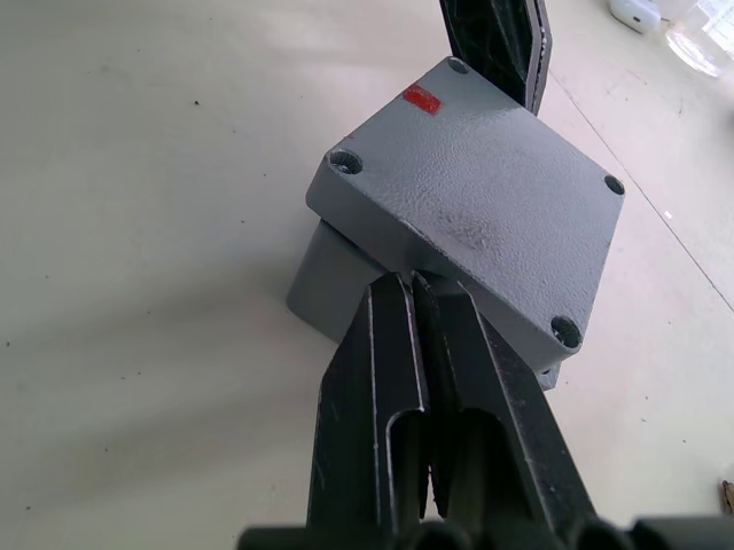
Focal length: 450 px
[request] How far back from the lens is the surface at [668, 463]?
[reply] 16.7 cm
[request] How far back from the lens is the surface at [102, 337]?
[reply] 12.0 cm
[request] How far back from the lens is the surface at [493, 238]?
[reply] 10.7 cm
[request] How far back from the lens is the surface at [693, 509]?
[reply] 16.0 cm
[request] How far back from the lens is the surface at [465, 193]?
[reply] 11.2 cm
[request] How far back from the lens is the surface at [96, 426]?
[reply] 10.9 cm
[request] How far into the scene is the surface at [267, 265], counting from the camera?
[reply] 14.8 cm
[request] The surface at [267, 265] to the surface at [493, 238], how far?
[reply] 7.4 cm
